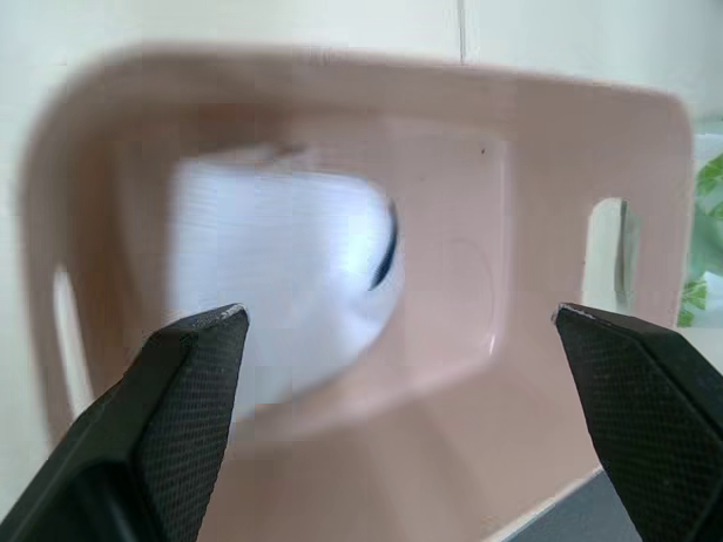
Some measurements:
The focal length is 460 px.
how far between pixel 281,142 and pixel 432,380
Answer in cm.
16.2cm.
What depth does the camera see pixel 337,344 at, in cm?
22.6cm.
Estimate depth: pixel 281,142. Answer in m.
0.182m.
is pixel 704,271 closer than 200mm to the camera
No.
